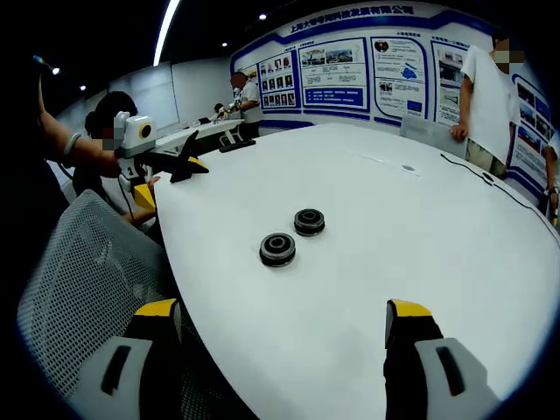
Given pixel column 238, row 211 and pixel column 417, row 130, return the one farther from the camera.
pixel column 417, row 130
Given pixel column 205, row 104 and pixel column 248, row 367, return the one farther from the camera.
pixel column 205, row 104
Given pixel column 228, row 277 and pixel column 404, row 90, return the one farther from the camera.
pixel column 404, row 90
